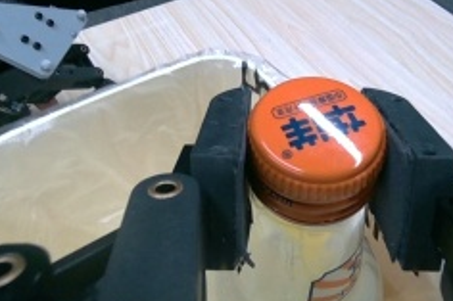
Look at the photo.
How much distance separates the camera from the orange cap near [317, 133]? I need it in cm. 8.1
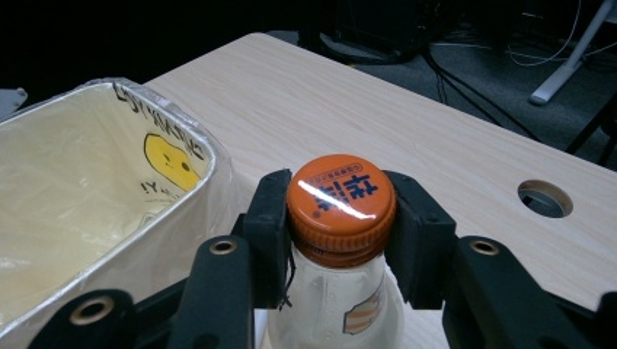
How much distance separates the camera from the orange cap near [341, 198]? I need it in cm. 8.2
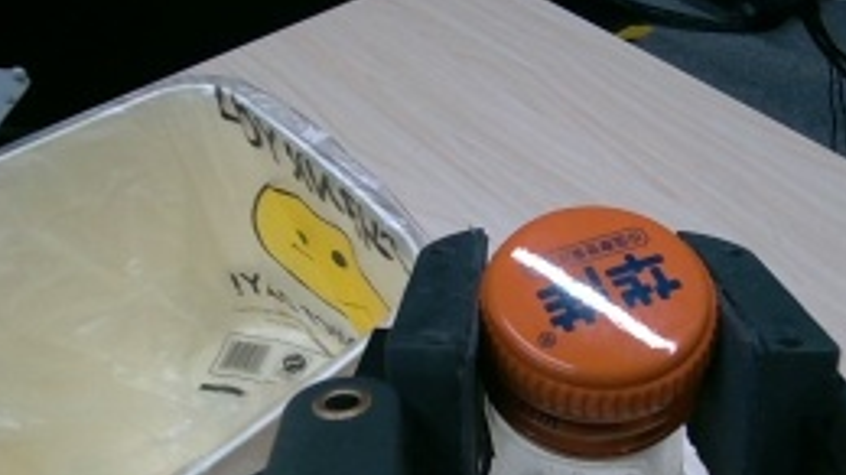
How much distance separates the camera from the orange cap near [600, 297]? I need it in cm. 8.2
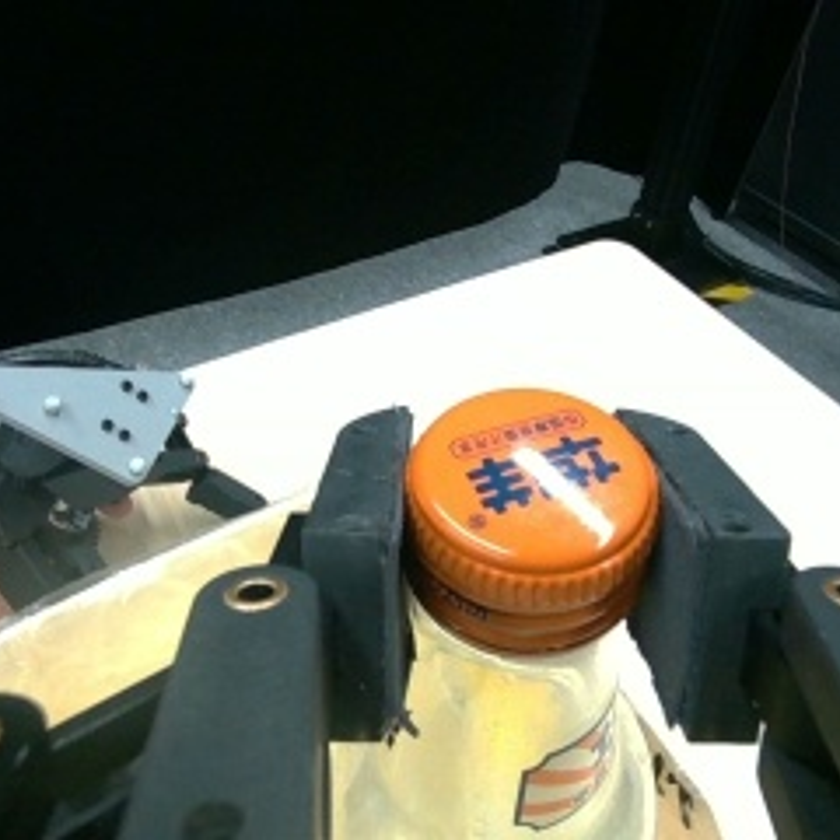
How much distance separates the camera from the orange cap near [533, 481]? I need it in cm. 8.3
